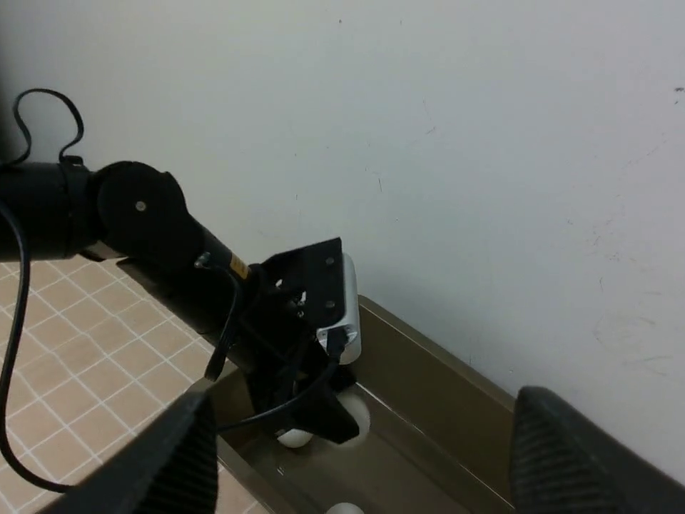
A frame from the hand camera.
**If I'm looking through this camera, how far away is the surface at (46, 153)?**
Depth: 1046 millimetres.

**The surface at (509, 445): less than 200 millimetres from camera?**
No

**What's the distance from my viewpoint to the surface at (21, 185)?**
I'd estimate 339 millimetres.

**Find the distance between the surface at (259, 310) and the surface at (375, 176).**
Best guess: 214 millimetres.

**How far is the surface at (259, 310) from me, looking through this camera?**
Roughly 423 millimetres from the viewpoint.

**please estimate depth for the surface at (666, 160)**
414 millimetres, roughly.

**If I'm looking through this camera, how far away is the surface at (199, 432)?**
Somewhere near 105 millimetres.

**At what distance from the camera does the surface at (375, 176) appear?**
Roughly 588 millimetres.

